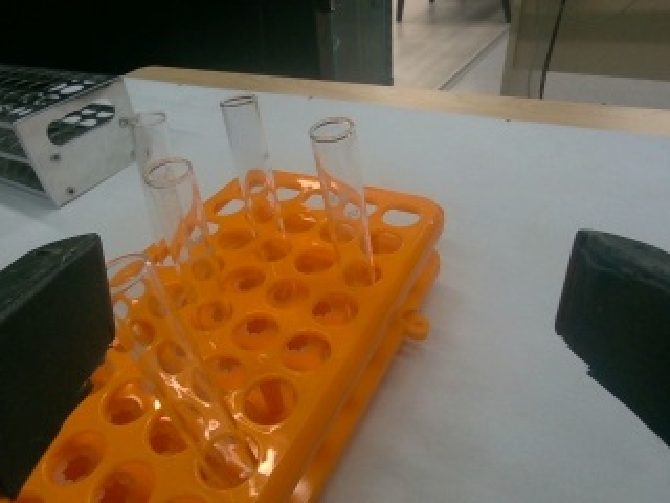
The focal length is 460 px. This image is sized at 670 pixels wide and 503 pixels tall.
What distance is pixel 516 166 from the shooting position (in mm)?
342

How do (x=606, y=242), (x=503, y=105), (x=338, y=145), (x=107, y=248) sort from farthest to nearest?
(x=503, y=105), (x=107, y=248), (x=338, y=145), (x=606, y=242)

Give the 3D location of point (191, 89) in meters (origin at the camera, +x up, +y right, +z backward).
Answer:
(0.202, -0.179, -0.554)

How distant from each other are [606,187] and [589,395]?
169 mm

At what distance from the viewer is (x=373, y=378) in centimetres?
18.7

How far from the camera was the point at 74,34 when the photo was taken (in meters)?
0.878

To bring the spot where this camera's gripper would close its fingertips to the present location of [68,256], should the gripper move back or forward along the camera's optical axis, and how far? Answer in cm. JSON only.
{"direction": "back", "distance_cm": 4.1}

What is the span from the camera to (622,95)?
197.2 cm

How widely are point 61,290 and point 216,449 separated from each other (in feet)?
0.287

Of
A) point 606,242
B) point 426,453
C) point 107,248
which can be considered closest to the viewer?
point 606,242

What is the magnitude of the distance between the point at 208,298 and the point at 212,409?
54 mm

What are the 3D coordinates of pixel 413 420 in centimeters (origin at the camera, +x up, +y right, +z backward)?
(-7.0, 3.2, -19.2)

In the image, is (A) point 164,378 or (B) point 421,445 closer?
(A) point 164,378

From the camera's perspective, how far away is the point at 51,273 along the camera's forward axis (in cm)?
6.7

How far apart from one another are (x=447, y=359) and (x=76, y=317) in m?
0.175

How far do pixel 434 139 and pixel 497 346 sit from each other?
0.716 ft

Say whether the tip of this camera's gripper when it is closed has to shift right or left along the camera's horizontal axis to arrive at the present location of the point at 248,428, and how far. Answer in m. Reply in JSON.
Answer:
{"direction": "left", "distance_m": 0.027}

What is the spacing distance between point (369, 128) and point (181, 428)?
327 millimetres

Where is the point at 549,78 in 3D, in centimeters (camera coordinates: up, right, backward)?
(69.5, 85.9, -188.9)

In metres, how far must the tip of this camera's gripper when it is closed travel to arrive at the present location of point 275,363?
0.061

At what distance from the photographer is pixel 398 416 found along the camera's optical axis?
19.4cm

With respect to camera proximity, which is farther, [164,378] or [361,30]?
[361,30]

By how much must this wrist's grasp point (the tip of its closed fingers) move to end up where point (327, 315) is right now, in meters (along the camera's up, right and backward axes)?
(-0.019, -0.003, -0.071)

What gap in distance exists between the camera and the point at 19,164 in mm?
356

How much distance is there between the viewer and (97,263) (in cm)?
7.8

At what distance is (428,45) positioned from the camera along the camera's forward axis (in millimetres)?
2873

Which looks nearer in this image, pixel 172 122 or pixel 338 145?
pixel 338 145
